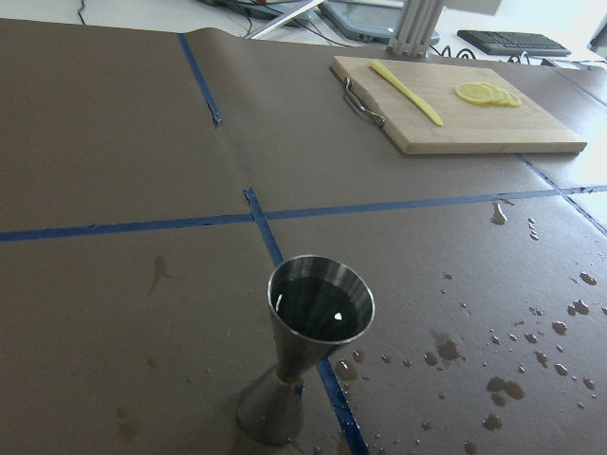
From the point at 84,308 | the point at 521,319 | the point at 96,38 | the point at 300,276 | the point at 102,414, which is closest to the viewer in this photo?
the point at 300,276

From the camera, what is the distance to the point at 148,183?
0.383 meters

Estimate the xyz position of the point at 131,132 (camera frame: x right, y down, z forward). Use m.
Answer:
(-0.171, -0.097, 0.437)

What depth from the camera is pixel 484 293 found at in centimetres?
37.1

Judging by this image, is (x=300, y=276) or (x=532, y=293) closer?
(x=300, y=276)

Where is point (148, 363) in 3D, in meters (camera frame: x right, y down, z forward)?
(-0.091, 0.078, 0.257)

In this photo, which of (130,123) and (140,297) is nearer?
(140,297)

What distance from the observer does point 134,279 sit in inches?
11.84

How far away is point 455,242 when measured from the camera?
1.372 ft

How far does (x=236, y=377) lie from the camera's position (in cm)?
26.2

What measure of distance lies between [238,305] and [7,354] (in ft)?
0.442

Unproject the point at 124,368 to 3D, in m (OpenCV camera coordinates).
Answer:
(-0.102, 0.079, 0.251)

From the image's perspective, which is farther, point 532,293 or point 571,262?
point 571,262

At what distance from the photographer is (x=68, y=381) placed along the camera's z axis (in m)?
0.239

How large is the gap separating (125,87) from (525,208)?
18.78 inches

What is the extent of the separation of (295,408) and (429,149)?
1.261 feet

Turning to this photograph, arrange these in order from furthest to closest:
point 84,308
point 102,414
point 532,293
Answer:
point 532,293 → point 84,308 → point 102,414

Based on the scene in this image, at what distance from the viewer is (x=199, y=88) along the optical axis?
54.7cm

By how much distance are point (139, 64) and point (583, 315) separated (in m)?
0.559

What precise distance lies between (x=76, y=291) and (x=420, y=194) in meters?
0.338

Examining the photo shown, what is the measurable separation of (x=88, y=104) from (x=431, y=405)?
1.407ft

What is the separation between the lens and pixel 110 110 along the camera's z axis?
1.511 ft

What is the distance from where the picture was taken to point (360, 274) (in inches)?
13.99
